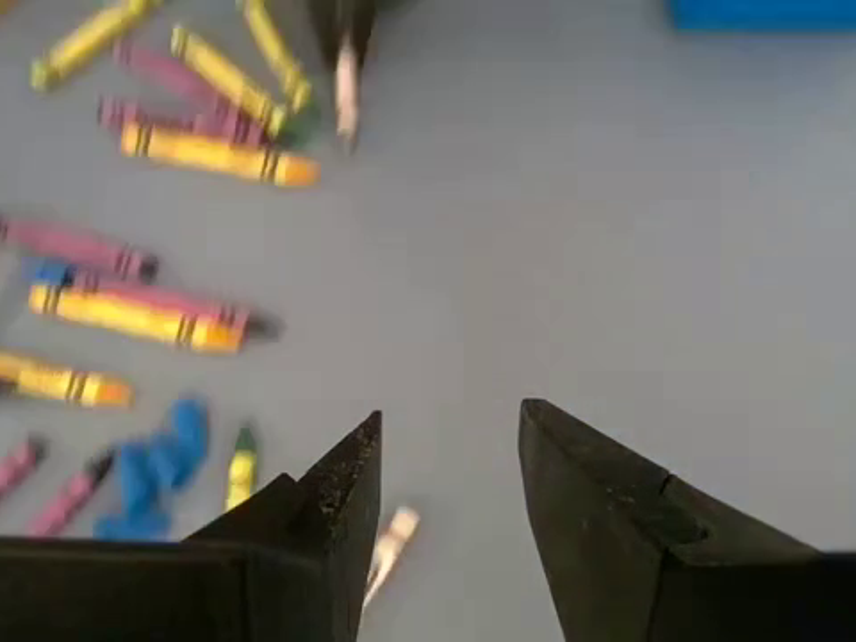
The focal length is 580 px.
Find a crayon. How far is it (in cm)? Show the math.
Pixel: (186, 150)
Edge pixels: (122, 137), (318, 176)
Span in pixels = √((318 - 122)² + (176 - 137)²) = 200 px
True span ≈ 9.2 cm
Distance from the camera = focal length · true span / span in pixels = 580 · 9.2 / 200 = 26.7 cm
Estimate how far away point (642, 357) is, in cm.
22.0
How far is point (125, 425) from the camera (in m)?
0.225
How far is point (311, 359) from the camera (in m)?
0.228
